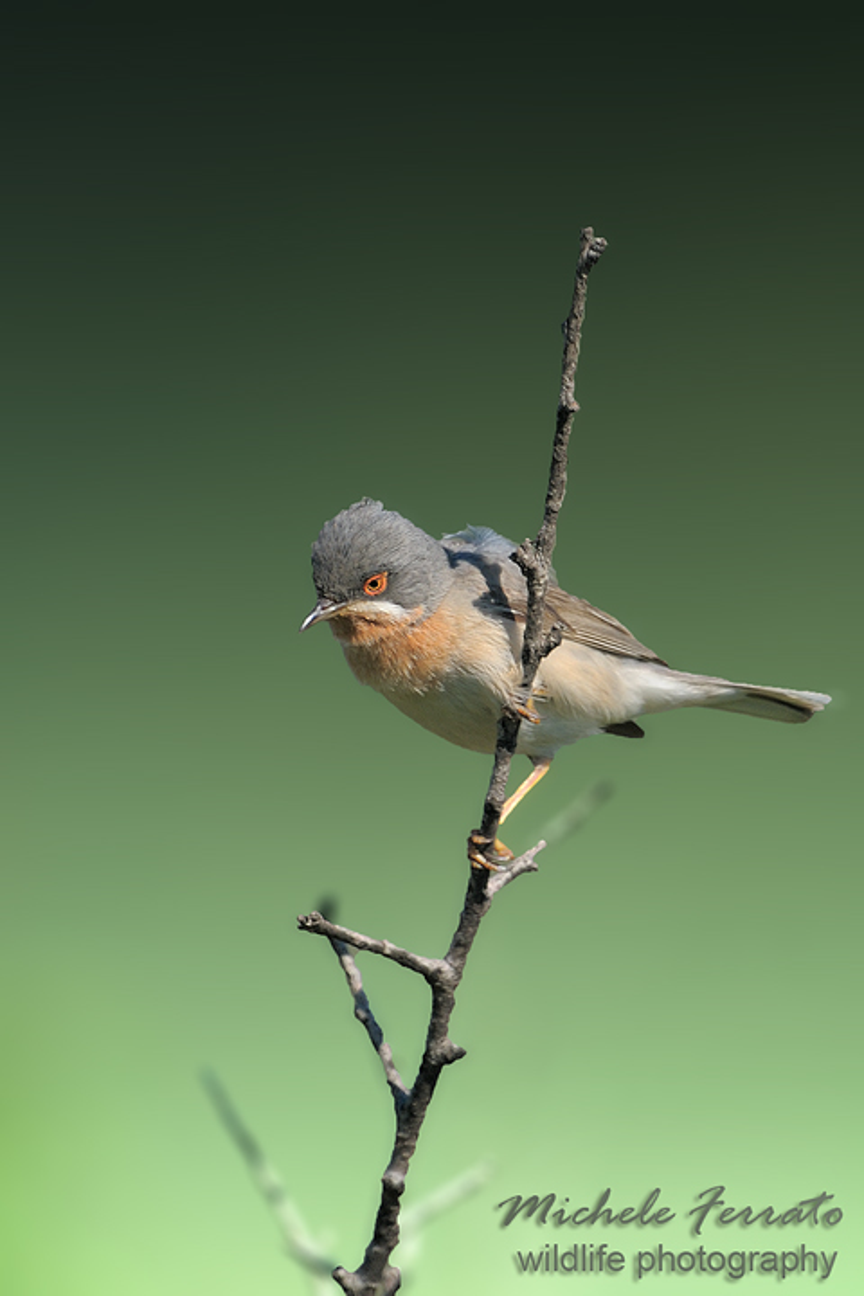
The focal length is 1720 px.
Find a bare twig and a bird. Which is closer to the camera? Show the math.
Bare twig: at (477, 877), depth ≈ 33.2 cm
Bird: at (477, 645), depth ≈ 40.2 cm
Comparison: 33.2 < 40.2
Closer to the camera: bare twig
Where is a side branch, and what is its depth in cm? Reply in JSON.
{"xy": [369, 1021], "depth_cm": 33.9}
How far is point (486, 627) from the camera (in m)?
0.407
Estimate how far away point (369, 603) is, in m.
0.392
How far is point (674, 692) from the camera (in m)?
0.455
